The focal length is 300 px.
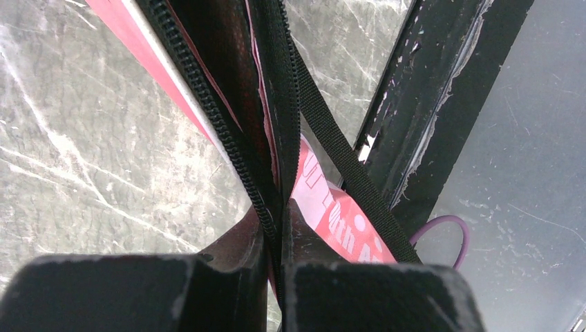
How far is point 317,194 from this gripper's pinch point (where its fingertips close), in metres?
0.032

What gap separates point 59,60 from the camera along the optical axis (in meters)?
0.236

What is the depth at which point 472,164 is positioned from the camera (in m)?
0.350

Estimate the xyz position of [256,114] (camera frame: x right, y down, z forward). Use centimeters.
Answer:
(-1.1, -1.7, 9.4)

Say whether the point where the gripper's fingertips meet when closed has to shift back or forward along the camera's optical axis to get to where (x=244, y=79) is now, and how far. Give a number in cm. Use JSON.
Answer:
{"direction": "back", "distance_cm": 6.1}

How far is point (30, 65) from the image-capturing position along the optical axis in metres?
0.234

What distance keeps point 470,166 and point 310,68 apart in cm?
22.5

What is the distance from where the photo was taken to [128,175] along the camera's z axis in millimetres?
276

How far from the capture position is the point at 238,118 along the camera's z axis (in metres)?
0.092

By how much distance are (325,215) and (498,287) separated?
0.398 meters

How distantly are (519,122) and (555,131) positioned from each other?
0.058 m

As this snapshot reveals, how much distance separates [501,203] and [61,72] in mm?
492

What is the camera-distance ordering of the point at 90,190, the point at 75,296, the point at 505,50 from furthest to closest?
1. the point at 505,50
2. the point at 90,190
3. the point at 75,296

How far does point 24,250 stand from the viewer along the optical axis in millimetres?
278

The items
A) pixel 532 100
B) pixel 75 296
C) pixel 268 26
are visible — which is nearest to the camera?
pixel 75 296

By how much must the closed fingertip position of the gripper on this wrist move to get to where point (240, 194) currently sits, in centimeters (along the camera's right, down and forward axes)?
(-4.7, 1.0, 15.7)

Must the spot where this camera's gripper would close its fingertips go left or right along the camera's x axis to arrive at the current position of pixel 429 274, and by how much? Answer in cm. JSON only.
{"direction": "right", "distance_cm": 2.2}

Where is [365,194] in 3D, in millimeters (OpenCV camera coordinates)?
(58, 21, 238)

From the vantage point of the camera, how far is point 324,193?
18.0 cm

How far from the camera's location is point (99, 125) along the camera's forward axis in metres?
0.258

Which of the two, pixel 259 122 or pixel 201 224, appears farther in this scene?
pixel 201 224

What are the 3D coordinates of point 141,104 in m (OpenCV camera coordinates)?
(-0.132, -0.056, 0.259)

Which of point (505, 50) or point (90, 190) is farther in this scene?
point (505, 50)

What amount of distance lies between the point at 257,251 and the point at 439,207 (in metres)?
0.335

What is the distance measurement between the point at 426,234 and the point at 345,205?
0.711 ft

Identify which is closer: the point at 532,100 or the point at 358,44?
the point at 358,44

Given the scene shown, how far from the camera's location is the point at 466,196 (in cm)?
36.3
